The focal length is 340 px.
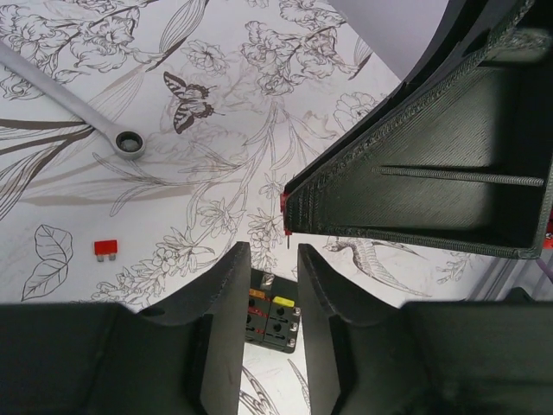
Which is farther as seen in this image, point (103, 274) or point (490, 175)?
point (103, 274)

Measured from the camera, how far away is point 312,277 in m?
0.10

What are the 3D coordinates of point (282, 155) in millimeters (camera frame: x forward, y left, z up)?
(425, -7, 67)

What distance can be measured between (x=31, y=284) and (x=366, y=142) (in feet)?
0.98

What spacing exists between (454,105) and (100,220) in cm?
31.1

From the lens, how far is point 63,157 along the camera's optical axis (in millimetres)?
330

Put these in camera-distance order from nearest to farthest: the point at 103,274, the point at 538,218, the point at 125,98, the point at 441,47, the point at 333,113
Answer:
1. the point at 538,218
2. the point at 441,47
3. the point at 103,274
4. the point at 125,98
5. the point at 333,113

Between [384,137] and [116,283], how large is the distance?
0.28 metres

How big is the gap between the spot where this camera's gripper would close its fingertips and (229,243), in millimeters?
209

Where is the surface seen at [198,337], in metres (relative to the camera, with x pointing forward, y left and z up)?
(0.056, 0.013, -0.022)

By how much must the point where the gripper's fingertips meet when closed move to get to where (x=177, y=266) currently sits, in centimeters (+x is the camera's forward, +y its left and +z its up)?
(17.6, 8.9, -3.8)

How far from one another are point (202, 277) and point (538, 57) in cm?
11.7

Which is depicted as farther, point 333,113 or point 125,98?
point 333,113

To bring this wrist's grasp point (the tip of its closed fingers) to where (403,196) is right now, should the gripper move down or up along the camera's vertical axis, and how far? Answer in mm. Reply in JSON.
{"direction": "up", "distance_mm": 22}

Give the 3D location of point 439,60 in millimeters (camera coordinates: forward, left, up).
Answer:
(127, -61, 56)

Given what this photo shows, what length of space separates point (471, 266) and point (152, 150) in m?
0.44

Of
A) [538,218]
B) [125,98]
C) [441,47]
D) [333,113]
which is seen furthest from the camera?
[333,113]

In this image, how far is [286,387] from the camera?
31.5 cm

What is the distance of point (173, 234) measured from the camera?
13.26 inches

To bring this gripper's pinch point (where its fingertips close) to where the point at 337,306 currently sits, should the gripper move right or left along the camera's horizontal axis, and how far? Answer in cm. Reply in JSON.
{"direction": "right", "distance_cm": 2.0}

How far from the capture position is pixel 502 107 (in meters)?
0.11

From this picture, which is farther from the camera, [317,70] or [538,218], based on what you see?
[317,70]

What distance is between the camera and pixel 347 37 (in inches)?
22.79

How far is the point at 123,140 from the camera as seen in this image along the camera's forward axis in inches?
14.10

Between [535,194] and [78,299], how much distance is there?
320mm

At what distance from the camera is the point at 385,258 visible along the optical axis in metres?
0.41

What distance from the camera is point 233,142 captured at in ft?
1.34
